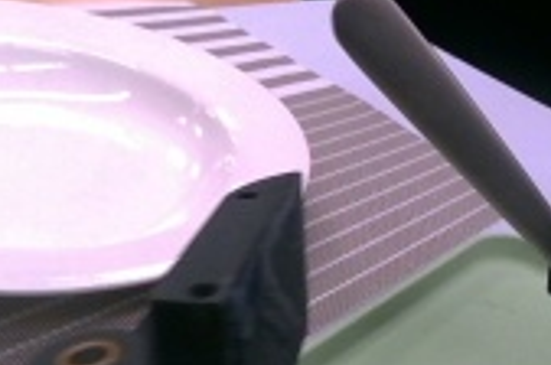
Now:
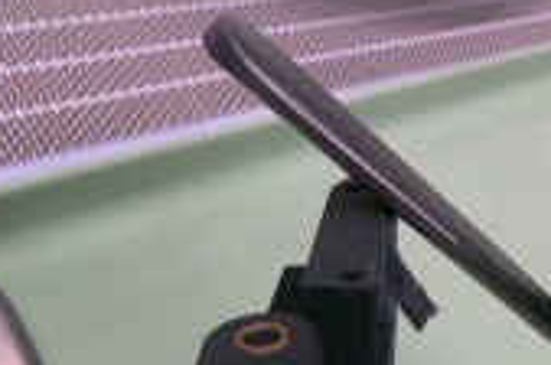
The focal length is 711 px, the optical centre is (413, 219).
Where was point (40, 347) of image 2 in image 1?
out of view
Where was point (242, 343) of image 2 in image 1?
on the gripper
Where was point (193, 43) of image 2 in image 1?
out of view
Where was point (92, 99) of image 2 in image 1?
out of view
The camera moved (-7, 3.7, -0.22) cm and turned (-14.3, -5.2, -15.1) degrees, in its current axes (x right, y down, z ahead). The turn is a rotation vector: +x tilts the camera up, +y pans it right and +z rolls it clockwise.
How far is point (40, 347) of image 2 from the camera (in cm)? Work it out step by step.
Match in image 1: out of view, so can't triangulate
Depth ≈ 12.8 cm
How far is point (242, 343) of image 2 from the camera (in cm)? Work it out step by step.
Match in image 1: it moves with the camera, so can't triangulate
Depth ≈ 7.1 cm
